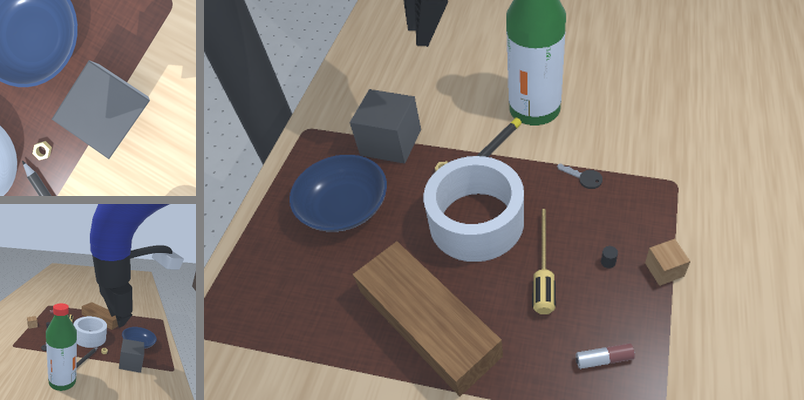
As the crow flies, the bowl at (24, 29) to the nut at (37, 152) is 123 millimeters.
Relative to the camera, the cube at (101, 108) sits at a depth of 222 millimeters.
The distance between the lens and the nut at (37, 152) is 286 millimeters.
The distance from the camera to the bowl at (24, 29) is 281 millimeters.
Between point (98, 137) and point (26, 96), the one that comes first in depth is point (98, 137).
